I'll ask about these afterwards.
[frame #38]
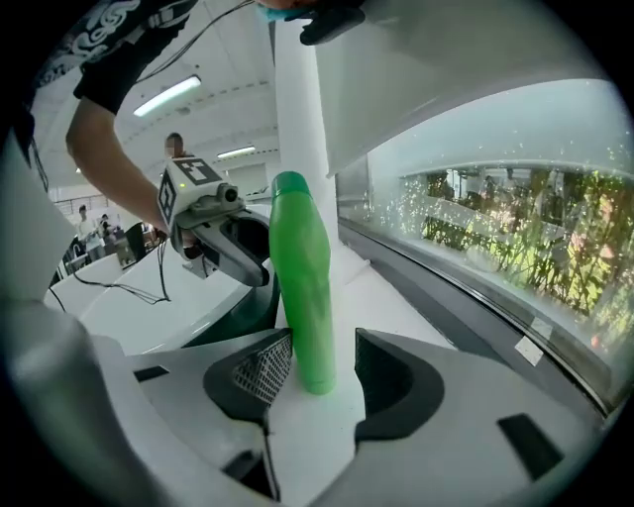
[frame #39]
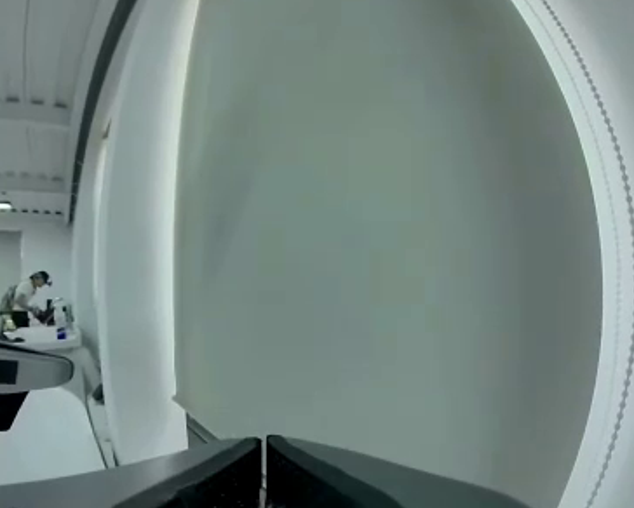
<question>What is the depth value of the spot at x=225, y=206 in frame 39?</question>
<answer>Looking through the camera, the spot at x=225, y=206 in frame 39 is about 51.0 centimetres away.</answer>
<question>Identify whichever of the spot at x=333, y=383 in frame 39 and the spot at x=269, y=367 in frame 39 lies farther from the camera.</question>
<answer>From the camera's viewpoint, the farther of the spot at x=333, y=383 in frame 39 and the spot at x=269, y=367 in frame 39 is the spot at x=269, y=367 in frame 39.</answer>
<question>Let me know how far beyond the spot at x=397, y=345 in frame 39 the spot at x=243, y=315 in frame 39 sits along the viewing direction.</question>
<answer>The depth gap between the spot at x=397, y=345 in frame 39 and the farther spot at x=243, y=315 in frame 39 is 17.1 centimetres.</answer>
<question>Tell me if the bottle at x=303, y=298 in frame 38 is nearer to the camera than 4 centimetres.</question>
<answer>no</answer>
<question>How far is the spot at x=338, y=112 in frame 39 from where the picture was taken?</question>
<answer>The distance between the lens and the spot at x=338, y=112 in frame 39 is 35.3 centimetres.</answer>
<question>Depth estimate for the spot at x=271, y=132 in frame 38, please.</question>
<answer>From where the picture was taken, the spot at x=271, y=132 in frame 38 is about 435.3 centimetres away.</answer>
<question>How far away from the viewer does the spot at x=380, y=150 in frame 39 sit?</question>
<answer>The distance from the camera to the spot at x=380, y=150 in frame 39 is 31.0 centimetres.</answer>
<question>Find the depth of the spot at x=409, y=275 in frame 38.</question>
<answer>The scene depth at the spot at x=409, y=275 in frame 38 is 30.7 centimetres.</answer>
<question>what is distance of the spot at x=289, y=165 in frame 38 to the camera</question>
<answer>The image puts the spot at x=289, y=165 in frame 38 at a depth of 53.1 centimetres.</answer>
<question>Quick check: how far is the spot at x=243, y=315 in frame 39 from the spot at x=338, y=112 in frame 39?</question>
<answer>Going straight from the spot at x=243, y=315 in frame 39 to the spot at x=338, y=112 in frame 39 covers 35.3 centimetres.</answer>
